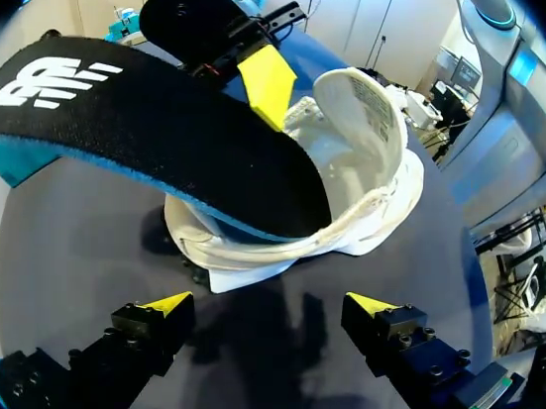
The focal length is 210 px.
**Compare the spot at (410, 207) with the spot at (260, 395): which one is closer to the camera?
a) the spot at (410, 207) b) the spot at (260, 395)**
b) the spot at (260, 395)

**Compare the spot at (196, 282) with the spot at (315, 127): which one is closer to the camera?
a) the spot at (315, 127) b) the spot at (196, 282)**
a) the spot at (315, 127)

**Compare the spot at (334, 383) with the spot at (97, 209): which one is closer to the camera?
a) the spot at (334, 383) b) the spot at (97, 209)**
a) the spot at (334, 383)

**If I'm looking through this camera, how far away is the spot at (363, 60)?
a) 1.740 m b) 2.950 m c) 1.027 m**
a) 1.740 m

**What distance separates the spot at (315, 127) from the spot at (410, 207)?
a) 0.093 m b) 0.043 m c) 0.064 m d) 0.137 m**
d) 0.137 m

